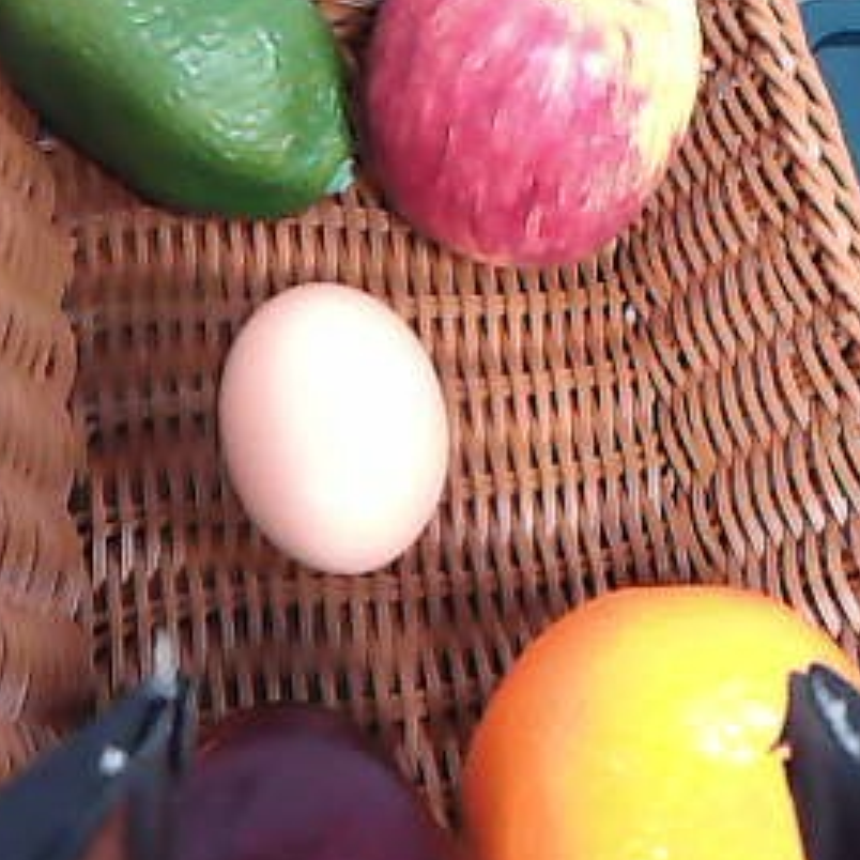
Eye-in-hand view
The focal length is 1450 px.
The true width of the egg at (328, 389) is 4.4 cm.
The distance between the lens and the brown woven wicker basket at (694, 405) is 32.7 cm.
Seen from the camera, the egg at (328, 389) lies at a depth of 27.3 cm.
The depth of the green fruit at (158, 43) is 28.5 cm.
